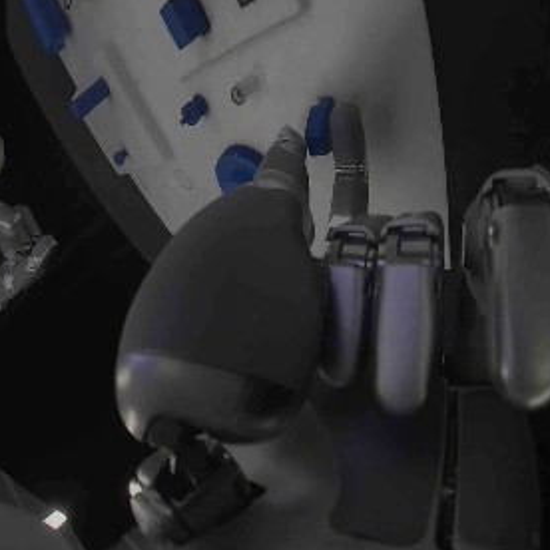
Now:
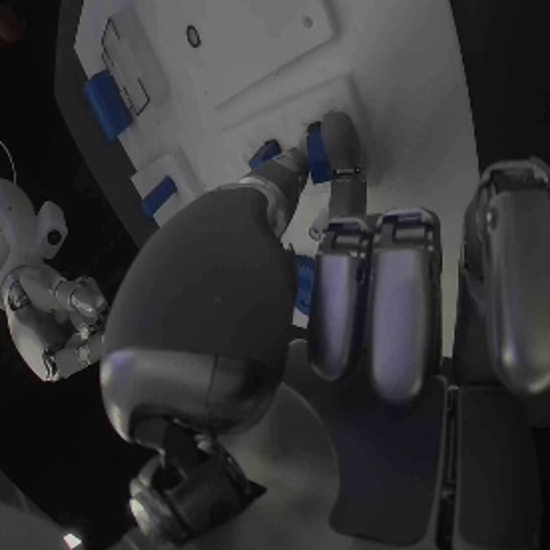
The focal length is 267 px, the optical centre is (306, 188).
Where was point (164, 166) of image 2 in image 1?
[96, 66]
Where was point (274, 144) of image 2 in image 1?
out of view
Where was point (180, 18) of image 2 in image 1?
out of view
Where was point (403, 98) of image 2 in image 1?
out of view
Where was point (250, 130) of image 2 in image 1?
out of view
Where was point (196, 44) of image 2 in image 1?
out of view
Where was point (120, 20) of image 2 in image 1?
out of view
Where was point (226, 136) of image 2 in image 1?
[146, 3]
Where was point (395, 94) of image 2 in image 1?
out of view
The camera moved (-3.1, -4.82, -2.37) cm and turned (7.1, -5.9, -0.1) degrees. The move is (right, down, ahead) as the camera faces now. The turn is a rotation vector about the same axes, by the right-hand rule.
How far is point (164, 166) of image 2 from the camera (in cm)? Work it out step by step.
In image 1: (96, 66)
Lens distortion: too large to triangulate
Depth: about 25.0 cm
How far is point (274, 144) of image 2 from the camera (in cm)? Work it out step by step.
In image 1: out of view, so can't triangulate
Depth: about 16.1 cm
